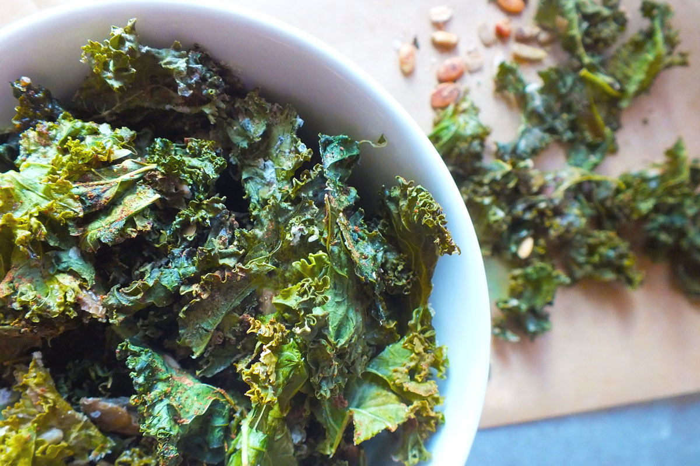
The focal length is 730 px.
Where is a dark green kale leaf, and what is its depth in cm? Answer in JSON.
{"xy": [153, 85], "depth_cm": 26.5}
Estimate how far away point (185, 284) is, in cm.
24.7
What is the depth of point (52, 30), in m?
0.251
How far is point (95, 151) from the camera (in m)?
0.244
